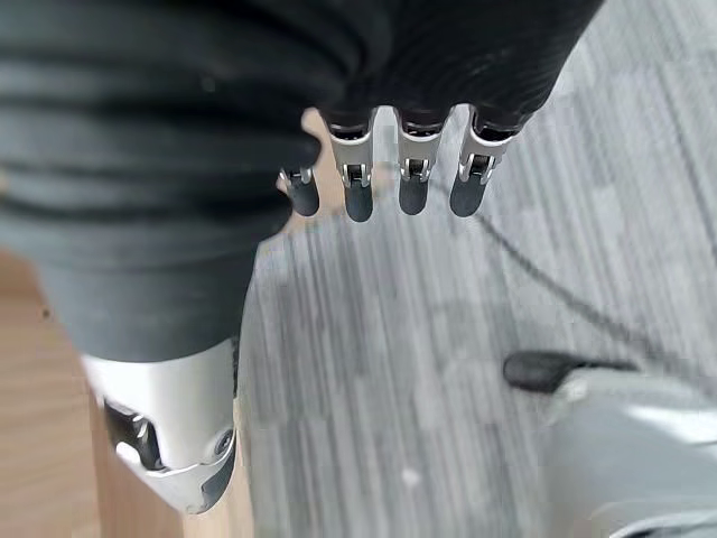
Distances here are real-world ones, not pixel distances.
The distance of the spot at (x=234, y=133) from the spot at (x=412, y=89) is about 5 centimetres.
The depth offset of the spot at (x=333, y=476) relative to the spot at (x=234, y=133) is 62 centimetres.
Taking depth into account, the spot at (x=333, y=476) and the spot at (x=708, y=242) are 72 centimetres apart.
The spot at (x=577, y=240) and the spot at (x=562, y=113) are 22 centimetres apart.
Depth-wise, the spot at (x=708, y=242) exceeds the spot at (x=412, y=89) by 44 centimetres.
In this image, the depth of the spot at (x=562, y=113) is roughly 60 centimetres.
